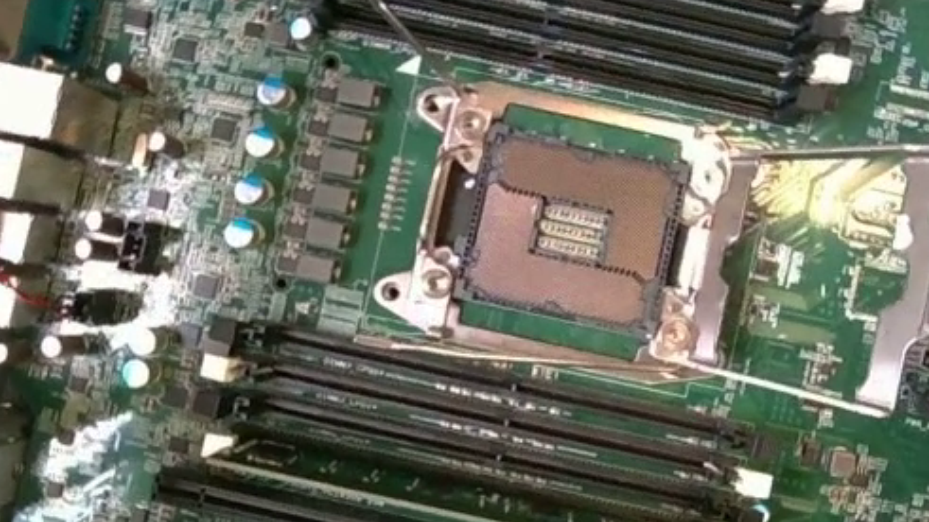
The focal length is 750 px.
Question: How wide do my fingers need to spread to hold the CPU socket? (Unit: cm)
Answer: 5.9 centimeters

Question: How far do you reckon the motherboard seen at x=903, y=481 is from the CPU socket seen at x=553, y=235? (Unit: cm)
Answer: 12.6 centimeters

